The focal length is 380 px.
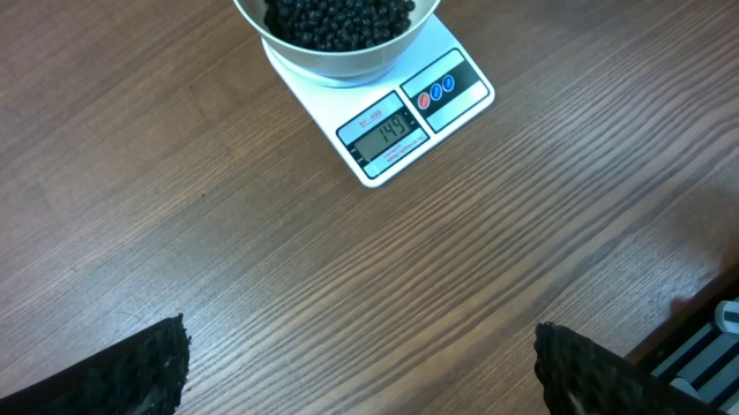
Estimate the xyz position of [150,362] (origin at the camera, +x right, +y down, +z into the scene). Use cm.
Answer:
(-4.7, 3.3, 8.0)

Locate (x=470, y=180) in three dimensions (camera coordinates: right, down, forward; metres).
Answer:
(0.092, -0.026, 0.348)

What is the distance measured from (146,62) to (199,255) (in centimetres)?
20.0

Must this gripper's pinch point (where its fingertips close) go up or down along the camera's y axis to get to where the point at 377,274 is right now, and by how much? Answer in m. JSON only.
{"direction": "down", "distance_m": 0.025}

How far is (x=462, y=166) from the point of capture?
350mm

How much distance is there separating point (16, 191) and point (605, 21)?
1.945 feet

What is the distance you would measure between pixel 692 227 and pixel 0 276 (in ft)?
2.06

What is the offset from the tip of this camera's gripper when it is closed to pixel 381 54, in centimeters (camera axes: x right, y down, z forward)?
(0.8, -14.5, 17.5)

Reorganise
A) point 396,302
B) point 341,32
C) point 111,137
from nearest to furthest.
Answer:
point 341,32, point 396,302, point 111,137

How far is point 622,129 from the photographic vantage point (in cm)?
35.7

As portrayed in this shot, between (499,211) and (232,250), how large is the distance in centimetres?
24.4

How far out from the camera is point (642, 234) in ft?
1.12

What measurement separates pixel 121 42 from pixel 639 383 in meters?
0.47

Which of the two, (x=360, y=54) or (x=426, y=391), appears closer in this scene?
(x=360, y=54)

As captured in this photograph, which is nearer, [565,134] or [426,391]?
[426,391]

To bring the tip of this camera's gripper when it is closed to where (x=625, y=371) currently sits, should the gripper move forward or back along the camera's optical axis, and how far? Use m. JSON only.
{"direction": "back", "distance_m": 0.027}

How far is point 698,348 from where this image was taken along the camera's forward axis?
1.044 feet

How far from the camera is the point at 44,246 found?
0.34m

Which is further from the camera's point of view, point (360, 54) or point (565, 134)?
point (565, 134)

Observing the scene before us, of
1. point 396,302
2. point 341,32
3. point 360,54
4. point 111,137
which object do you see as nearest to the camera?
point 360,54

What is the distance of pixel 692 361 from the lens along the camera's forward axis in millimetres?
313

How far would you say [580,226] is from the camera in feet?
1.12

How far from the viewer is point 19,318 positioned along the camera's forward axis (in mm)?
324

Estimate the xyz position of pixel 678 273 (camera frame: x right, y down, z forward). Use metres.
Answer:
(0.278, 0.059, 0.335)

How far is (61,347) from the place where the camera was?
1.051 ft

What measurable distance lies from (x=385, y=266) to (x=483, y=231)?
9.5cm

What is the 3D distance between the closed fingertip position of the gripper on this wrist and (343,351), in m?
0.24
